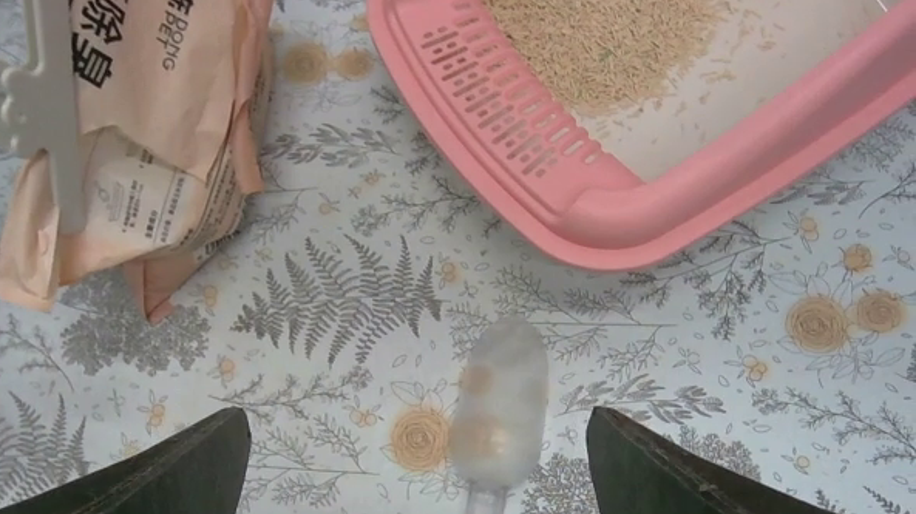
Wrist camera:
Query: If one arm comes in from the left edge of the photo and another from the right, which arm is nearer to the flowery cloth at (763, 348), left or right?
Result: right
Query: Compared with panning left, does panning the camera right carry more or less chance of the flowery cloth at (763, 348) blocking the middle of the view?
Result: more
